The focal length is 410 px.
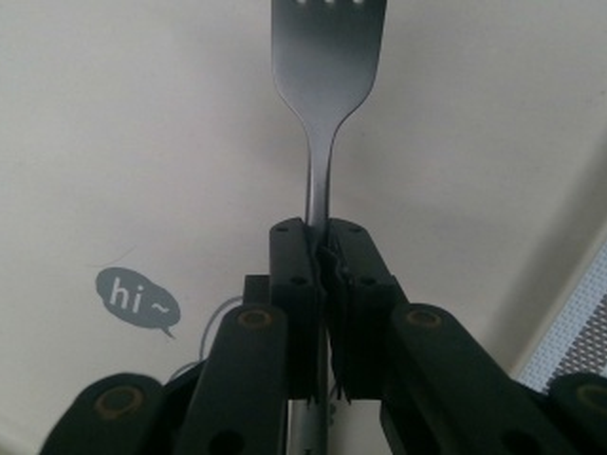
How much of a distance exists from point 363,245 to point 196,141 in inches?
2.87

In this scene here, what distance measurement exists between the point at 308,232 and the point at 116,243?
0.263 feet

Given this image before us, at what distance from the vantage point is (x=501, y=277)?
0.130 meters

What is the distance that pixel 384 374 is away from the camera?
7.5 centimetres

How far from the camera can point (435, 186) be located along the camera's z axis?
127mm

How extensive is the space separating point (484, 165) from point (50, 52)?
144 millimetres

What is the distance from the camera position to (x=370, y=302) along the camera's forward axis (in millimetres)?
74

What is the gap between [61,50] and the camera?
0.132 metres

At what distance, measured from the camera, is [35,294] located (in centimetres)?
14.5

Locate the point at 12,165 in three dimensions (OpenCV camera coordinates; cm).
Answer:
(-10.3, -2.2, 13.9)

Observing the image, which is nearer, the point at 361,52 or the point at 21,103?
the point at 361,52

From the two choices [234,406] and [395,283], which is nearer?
[234,406]

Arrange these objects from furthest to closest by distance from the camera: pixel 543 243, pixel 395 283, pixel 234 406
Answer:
pixel 543 243, pixel 395 283, pixel 234 406

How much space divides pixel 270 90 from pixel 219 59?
19 millimetres

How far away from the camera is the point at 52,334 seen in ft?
0.481

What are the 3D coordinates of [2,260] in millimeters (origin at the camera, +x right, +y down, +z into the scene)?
(-110, 12, 144)

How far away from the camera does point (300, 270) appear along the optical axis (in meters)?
0.079

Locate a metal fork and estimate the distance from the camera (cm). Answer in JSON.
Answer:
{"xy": [325, 86], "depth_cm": 8.4}
